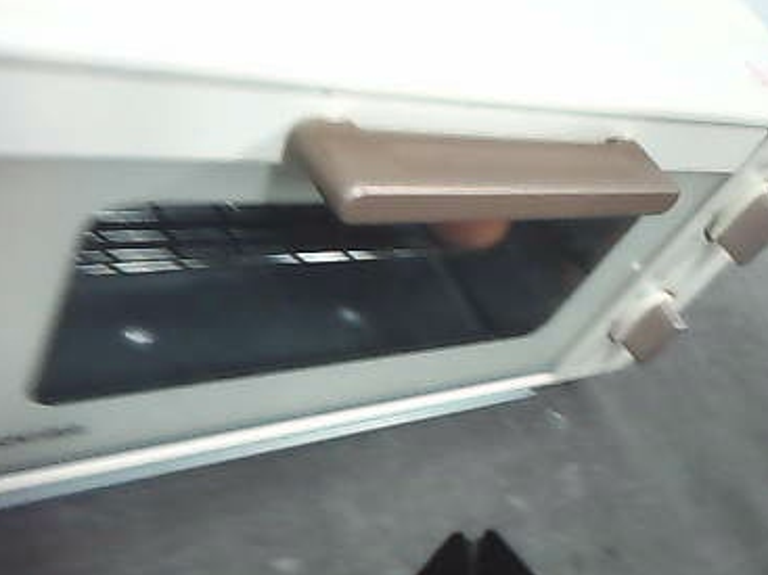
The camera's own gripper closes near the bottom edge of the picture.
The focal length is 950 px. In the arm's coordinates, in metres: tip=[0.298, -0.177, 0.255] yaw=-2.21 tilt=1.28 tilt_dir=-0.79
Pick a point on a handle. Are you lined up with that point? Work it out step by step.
Handle: pixel (482, 174)
Where the gripper would land if lowered straight down: below the picture
Gap right in the picture ≈ 0.012 m
Gap up in the picture ≈ 0.148 m
Picture right, in the arm's axes = (cos(yaw), sin(yaw)) = (cos(-2.21), sin(-2.21)) = (-0.597, -0.803)
Picture up, in the arm's axes = (-sin(yaw), cos(yaw)) = (0.803, -0.597)
Move = gap right × picture right + gap up × picture up = 0.012 × (-0.597, -0.803) + 0.148 × (0.803, -0.597) = (0.112, -0.098) m
Goal = tip + move = (0.298, -0.177) + (0.112, -0.098) = (0.410, -0.275) m
Distance to move = √(0.112² + (-0.098)²) = 0.149 m
Lined up (within 0.02 m)? 0.149 ≥ 0.02, so no
